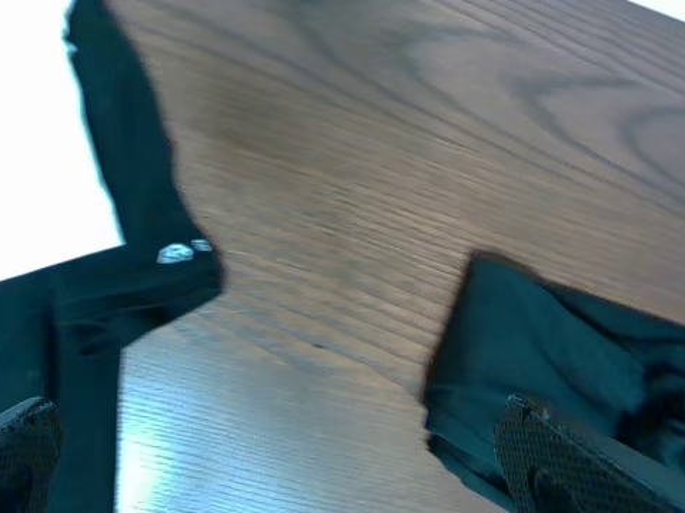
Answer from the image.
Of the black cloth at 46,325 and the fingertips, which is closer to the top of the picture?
The black cloth at 46,325 is nearer the top of the picture than the fingertips.
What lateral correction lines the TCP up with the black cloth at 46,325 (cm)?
The side offset from the fingertips to the black cloth at 46,325 works out to 14.6 cm left.
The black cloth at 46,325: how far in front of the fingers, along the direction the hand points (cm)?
Looking down the gripper's axis, the fingertips are behind the black cloth at 46,325 by 16.8 cm.
